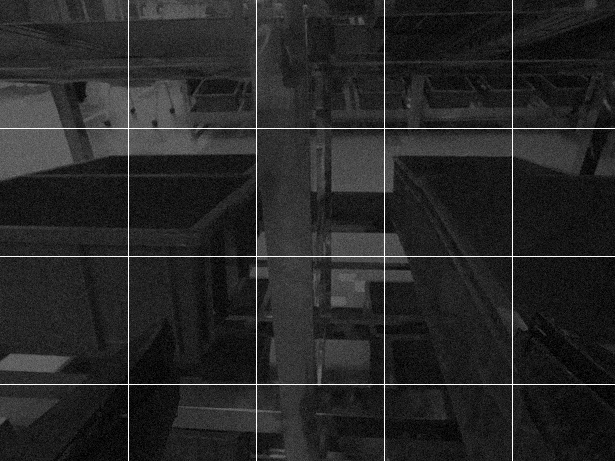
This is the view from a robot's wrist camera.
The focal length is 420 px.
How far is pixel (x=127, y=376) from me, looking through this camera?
Looks like 8.0 cm.
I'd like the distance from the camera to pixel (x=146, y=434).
I'd estimate 8.7 cm.
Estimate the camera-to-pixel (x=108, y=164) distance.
Roughly 108.3 cm.
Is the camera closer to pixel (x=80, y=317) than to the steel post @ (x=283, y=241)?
No.
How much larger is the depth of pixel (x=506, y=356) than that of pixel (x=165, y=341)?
20.0 cm farther.
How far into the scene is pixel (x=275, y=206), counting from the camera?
Around 31.4 cm.
